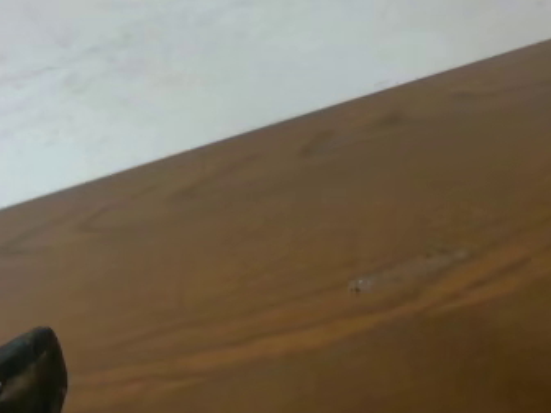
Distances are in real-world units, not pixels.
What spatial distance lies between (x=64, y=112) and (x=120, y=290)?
0.837 ft

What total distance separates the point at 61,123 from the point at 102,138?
4.5 cm

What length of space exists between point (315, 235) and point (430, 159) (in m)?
0.12

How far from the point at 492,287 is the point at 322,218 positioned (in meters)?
0.15

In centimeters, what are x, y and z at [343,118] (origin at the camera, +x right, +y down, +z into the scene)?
(7.4, -9.4, 56.4)

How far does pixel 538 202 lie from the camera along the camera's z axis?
0.36 metres

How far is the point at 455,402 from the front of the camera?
263 mm

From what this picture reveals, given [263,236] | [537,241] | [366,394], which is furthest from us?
[263,236]

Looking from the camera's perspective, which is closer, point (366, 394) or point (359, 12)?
point (366, 394)

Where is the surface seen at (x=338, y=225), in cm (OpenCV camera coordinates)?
(5.0, 1.4, 41.5)

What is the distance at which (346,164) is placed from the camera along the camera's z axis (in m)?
0.48

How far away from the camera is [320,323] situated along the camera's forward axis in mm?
337

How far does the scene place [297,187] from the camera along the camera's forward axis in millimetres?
479

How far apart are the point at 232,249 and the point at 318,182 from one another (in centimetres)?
10.1

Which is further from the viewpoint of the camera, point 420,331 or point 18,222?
point 18,222

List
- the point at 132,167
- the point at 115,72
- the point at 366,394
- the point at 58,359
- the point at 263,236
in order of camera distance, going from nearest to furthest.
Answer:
1. the point at 58,359
2. the point at 366,394
3. the point at 263,236
4. the point at 115,72
5. the point at 132,167

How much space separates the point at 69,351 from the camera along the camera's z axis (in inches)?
15.63

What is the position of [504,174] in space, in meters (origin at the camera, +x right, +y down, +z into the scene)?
(0.176, -0.025, 0.396)

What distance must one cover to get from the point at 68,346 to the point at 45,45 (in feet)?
1.05

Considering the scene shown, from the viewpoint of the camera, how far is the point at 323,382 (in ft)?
0.99

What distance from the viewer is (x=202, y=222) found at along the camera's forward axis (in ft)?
1.59

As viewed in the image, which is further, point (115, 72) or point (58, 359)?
point (115, 72)

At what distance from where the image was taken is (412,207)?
401 mm
